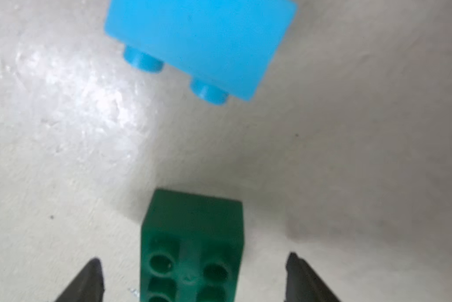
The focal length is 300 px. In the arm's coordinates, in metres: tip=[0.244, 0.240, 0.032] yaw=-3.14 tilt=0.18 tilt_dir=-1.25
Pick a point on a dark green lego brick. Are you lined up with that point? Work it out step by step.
Dark green lego brick: pixel (193, 226)
Where the gripper would land: (197, 284)
Gap right in the picture ≈ -0.001 m
Gap up in the picture ≈ 0.018 m
Picture right, in the arm's axes = (cos(yaw), sin(yaw)) = (cos(-3.14), sin(-3.14)) = (-1.000, -0.002)
Picture up, in the arm's axes = (-sin(yaw), cos(yaw)) = (0.002, -1.000)
Move = gap right × picture right + gap up × picture up = -0.001 × (-1.000, -0.002) + 0.018 × (0.002, -1.000) = (0.001, -0.018) m
Goal = tip + move = (0.244, 0.240) + (0.001, -0.018) = (0.245, 0.222) m
Length of the move = √(0.001² + (-0.018)²) = 0.018 m
Lined up (within 0.02 m)? 0.018 < 0.02, so yes
